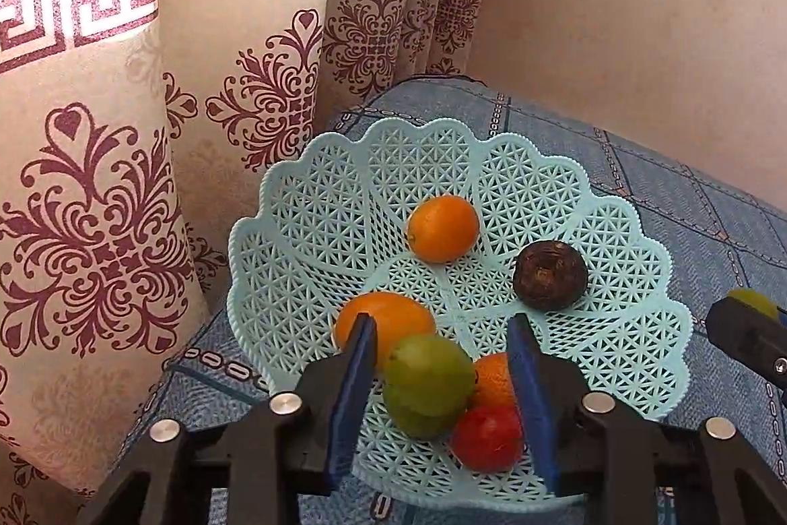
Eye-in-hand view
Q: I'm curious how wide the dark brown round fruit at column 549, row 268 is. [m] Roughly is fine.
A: around 0.04 meters
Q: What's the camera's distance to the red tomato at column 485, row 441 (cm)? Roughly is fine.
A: around 13 centimeters
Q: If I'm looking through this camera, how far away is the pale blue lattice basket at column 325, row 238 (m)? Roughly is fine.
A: around 0.21 meters
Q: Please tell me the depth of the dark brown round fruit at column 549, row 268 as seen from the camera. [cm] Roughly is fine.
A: around 22 centimeters
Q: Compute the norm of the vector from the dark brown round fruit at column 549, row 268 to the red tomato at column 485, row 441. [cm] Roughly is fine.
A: around 11 centimeters
